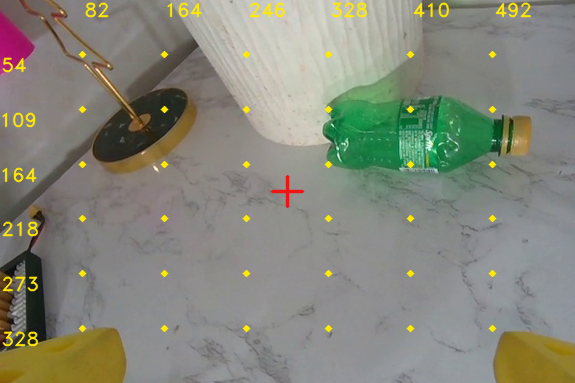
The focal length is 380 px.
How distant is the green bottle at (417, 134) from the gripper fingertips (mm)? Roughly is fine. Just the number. 234
